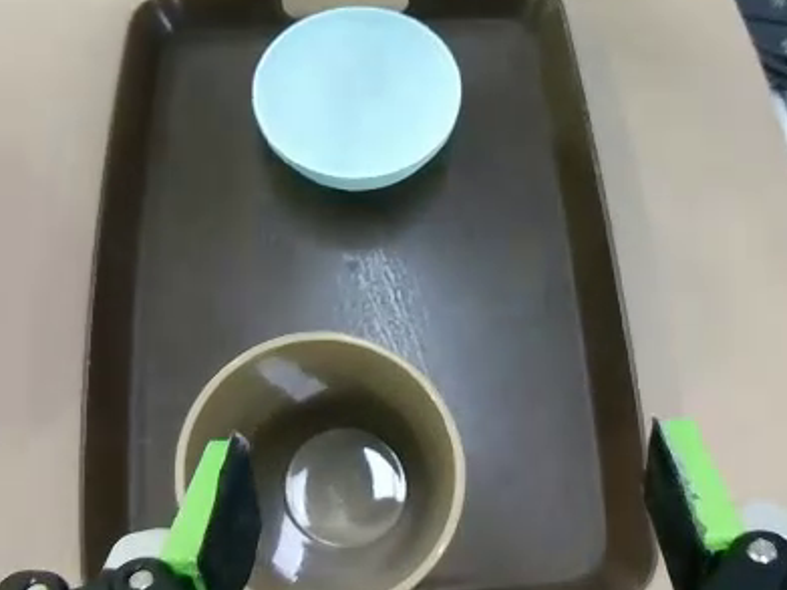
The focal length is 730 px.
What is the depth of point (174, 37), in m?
0.468
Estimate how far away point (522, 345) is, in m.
0.390
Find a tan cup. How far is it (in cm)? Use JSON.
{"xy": [357, 446], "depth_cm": 35.6}
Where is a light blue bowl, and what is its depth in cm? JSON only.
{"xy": [357, 89], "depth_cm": 38.9}
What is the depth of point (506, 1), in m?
0.478
